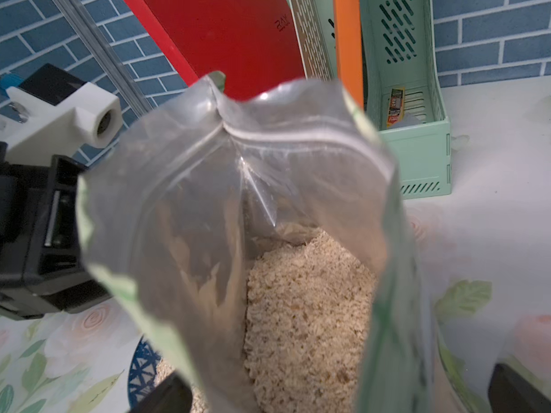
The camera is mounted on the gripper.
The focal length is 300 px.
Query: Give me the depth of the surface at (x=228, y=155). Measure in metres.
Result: Somewhere near 0.136 m.
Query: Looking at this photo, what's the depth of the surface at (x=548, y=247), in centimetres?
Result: Roughly 23.4 cm.
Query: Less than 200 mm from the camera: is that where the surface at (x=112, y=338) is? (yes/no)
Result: No
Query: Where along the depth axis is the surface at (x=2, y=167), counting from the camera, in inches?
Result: It's about 6.9 in away.
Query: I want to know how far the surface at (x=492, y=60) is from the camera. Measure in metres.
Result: It's about 0.443 m away.
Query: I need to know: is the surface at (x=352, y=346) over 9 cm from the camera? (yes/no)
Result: Yes
